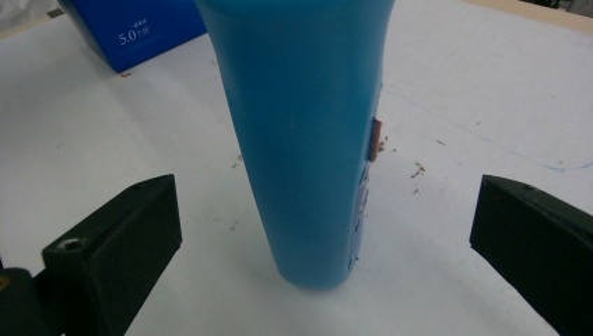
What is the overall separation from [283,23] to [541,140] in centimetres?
24.4

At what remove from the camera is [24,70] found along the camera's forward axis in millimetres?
345

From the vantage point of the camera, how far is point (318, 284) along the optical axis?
0.161m

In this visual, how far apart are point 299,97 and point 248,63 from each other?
15 millimetres

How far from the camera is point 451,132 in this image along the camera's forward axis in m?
0.235

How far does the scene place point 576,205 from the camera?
18.8 centimetres

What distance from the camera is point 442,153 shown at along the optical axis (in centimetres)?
22.3

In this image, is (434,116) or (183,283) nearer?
(183,283)

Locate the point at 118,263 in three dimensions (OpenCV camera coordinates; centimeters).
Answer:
(-3.7, 2.0, 6.3)

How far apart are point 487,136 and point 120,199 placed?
24.5 cm

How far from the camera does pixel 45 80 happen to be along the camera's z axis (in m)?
0.329

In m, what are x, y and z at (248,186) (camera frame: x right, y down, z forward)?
(-0.034, 0.014, 0.217)

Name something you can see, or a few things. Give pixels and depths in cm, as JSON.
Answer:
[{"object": "bottle", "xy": [308, 140], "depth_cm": 8.7}]

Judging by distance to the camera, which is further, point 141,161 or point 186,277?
point 141,161

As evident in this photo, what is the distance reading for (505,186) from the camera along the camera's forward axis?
0.081 metres

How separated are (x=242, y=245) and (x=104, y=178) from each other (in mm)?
130

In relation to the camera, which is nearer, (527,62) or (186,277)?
(186,277)

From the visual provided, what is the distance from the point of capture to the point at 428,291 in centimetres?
16.4
